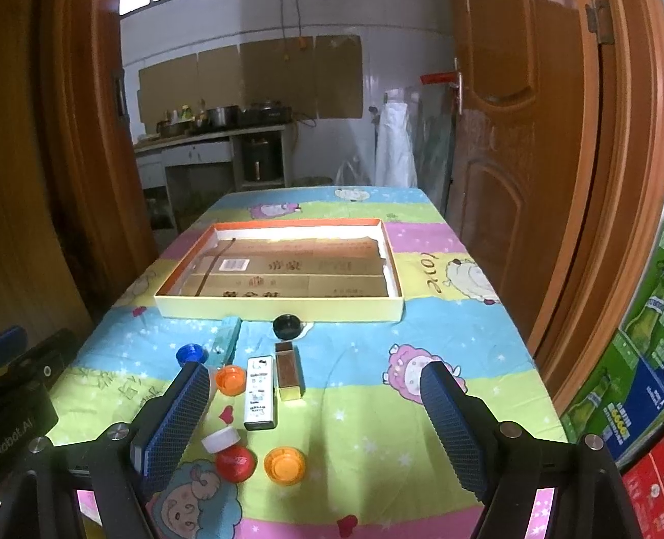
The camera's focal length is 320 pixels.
Question: Does the orange cap at (229, 380) appear deeper in the image than the shallow box at (271, 311)?
Answer: Nope.

Question: If you measured from the camera, would point (313, 325) or point (210, 487) be closer?
Answer: Point (210, 487).

Question: Answer this for the image: point (503, 328) closer to the camera than point (134, 284)?
Answer: Yep.

Question: the depth at the cartoon tablecloth at (451, 333)? I need it in meters.
Answer: ~0.329 m.

Question: What is the distance between the camera and point (138, 265)? I need it in meters.
Answer: ~0.460 m.

Question: Is point (154, 66) nearer than 3 m to the camera or not?
Answer: Yep.

Question: Estimate depth: point (569, 181). I need it in meters.
Answer: ~0.486 m.

